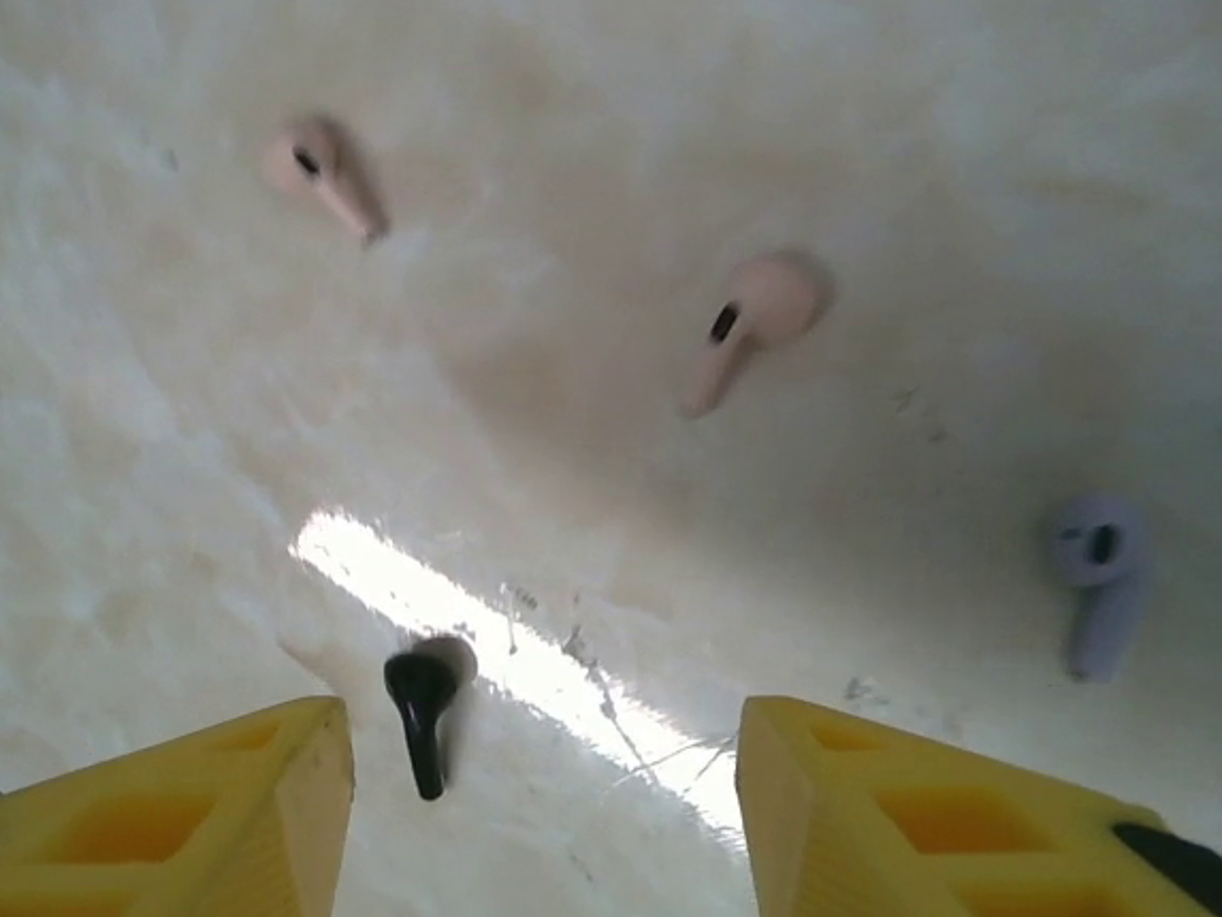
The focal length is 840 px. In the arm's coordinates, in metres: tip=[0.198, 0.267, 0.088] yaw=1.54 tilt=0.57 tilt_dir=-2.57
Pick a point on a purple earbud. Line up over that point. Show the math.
Purple earbud: pixel (1095, 566)
Going straight down, the gripper lands at: (675, 600)
Gap right in the image ≈ 0.070 m
Gap up in the image ≈ 0.012 m
Image right, in the arm's axes = (cos(yaw), sin(yaw)) = (cos(1.54), sin(1.54)) = (0.031, 1.000)
Image up, in the arm's axes = (-sin(yaw), cos(yaw)) = (-1.000, 0.031)
Move = gap right × image right + gap up × image up = 0.070 × (0.031, 1.000) + 0.012 × (-1.000, 0.031) = (-0.010, 0.070) m
Target = tip + move = (0.198, 0.267) + (-0.010, 0.070) = (0.188, 0.337) m
Distance to move = √((-0.010)² + 0.070²) = 0.071 m
Already lined up (within 0.02 m)? 0.071 ≥ 0.02, so no
